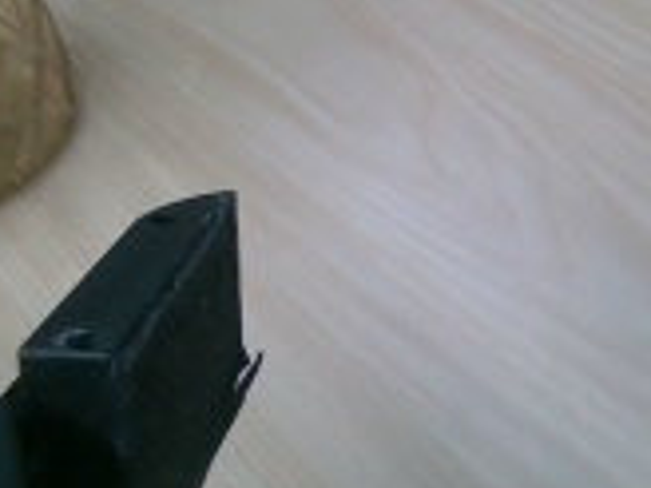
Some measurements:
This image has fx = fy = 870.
<question>Depth reading at the point at (549, 61) in centimeters?</question>
<answer>23.1 cm.</answer>
<question>How far do you reckon the point at (482, 430) is from the point at (549, 61) in centimeters?</question>
<answer>10.8 cm.</answer>
<question>Am I right that the point at (343, 394) is closer to the camera than the point at (81, 196), or not? Reply YES or NO.</question>
<answer>YES.</answer>
<question>In terms of depth, which comes first from the camera: the point at (482, 430) or the point at (45, 402)?</question>
<answer>The point at (45, 402).</answer>
<question>Distance of the point at (613, 144) from the lens in centimeters?</question>
<answer>21.1 cm.</answer>
<question>Please report the distance between the lens and the point at (454, 347). I need it in centimeters.</question>
<answer>18.7 cm.</answer>
<question>I need the actual distance from the point at (81, 196) to the point at (454, 347), not the on-screen one. I need it in centimeters.</question>
<answer>10.6 cm.</answer>
